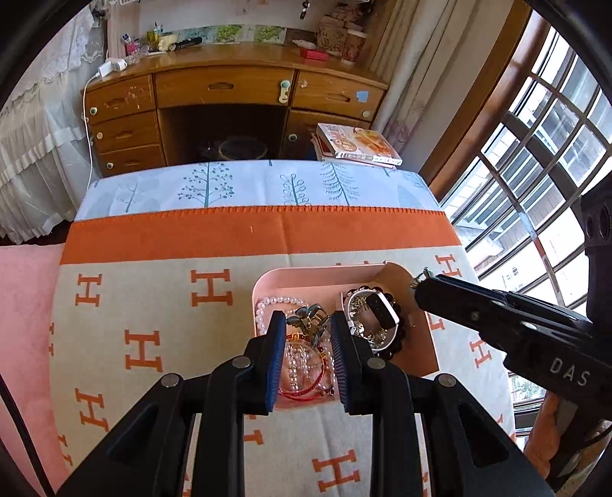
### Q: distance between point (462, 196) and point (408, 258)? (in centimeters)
78.2 centimeters.

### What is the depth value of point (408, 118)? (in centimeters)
74.3 centimeters.

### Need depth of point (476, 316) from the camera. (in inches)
3.5 inches.

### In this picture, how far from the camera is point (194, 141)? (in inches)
38.6 inches.

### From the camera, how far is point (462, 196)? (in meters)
0.827 meters.

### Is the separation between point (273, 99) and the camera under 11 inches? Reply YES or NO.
NO.

